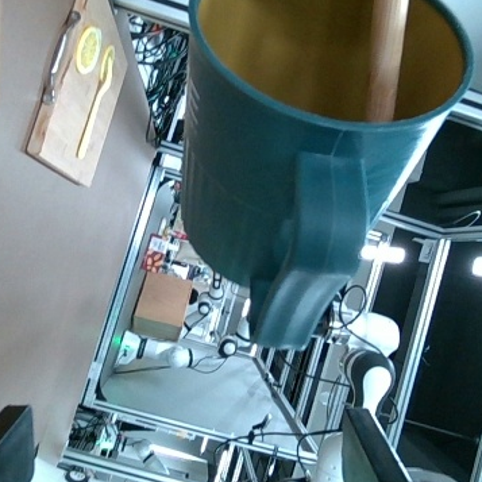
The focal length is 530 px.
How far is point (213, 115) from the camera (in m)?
0.14
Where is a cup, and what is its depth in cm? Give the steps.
Position in the image: (290, 180)
Edges: (187, 74), (392, 197)
Span in the image = √((392 - 187)² + (197 - 74)²) = 239 px
True span ≈ 7.1 cm
Depth = focal length × true span / span in the image = 530 × 7.1 / 239 = 15.7 cm
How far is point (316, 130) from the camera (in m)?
0.13
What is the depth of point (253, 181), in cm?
14.9
